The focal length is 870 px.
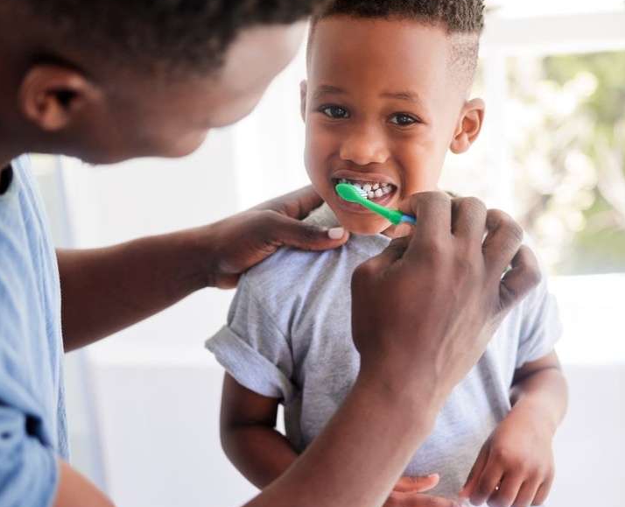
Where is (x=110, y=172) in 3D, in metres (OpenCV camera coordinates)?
(-0.36, -0.14, 1.56)

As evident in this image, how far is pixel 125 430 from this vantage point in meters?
1.62

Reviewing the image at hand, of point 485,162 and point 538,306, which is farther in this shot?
point 485,162

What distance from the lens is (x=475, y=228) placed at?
2.27 feet

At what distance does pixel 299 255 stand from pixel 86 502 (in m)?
0.41

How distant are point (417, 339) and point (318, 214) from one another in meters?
0.37

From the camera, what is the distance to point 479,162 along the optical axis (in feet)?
5.53

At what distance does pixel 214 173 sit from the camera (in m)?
1.51

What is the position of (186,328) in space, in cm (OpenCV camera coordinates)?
(-23, 14, 157)

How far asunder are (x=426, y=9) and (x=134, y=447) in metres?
1.06

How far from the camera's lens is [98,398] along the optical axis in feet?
5.29

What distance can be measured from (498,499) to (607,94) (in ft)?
3.22

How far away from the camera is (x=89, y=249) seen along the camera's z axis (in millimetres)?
1014

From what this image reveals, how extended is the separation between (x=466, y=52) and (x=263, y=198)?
2.38 feet

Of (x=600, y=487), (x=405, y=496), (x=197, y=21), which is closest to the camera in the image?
(x=197, y=21)

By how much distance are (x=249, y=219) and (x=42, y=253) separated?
26 cm

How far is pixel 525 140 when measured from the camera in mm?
1665

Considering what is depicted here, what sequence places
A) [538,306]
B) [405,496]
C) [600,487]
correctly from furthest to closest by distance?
[600,487] > [538,306] > [405,496]

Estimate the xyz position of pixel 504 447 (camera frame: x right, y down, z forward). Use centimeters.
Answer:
(19, 19, 86)

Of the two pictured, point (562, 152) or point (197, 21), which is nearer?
point (197, 21)

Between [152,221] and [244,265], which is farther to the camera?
[152,221]

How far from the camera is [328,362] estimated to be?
90 cm

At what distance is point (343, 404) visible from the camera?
64 cm
